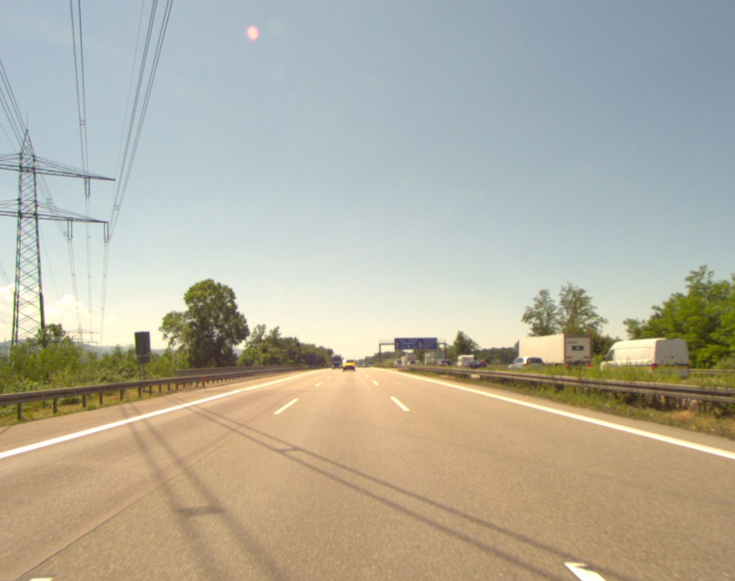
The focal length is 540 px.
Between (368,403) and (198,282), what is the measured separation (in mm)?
65619

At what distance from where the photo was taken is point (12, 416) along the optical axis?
17.4m

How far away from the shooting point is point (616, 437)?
34.4 feet

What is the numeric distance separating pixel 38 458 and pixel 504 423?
9799 millimetres

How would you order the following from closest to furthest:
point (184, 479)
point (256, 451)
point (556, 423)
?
point (184, 479), point (256, 451), point (556, 423)

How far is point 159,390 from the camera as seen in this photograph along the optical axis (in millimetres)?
28731

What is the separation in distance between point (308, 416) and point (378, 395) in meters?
8.27

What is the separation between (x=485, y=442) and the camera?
1006cm

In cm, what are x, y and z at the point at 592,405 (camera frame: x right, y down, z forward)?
(657, 345, 1586)

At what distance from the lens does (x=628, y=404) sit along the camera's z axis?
15143 mm

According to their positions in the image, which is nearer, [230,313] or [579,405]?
[579,405]

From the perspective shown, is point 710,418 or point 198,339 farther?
point 198,339

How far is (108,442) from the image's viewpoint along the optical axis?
10909 mm

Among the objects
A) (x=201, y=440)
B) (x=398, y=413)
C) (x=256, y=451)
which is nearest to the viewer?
(x=256, y=451)

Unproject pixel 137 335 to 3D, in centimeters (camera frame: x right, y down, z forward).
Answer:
(-1243, 253, 2858)

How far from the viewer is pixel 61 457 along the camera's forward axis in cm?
937

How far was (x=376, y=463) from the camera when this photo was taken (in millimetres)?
8196

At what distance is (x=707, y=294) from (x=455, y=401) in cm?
4143

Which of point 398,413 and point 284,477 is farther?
point 398,413

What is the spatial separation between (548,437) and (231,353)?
69.4m

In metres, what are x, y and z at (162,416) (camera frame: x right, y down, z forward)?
(-6.27, 3.86, 15.82)

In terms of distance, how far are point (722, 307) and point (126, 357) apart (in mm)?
47210

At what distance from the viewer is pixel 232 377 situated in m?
43.2
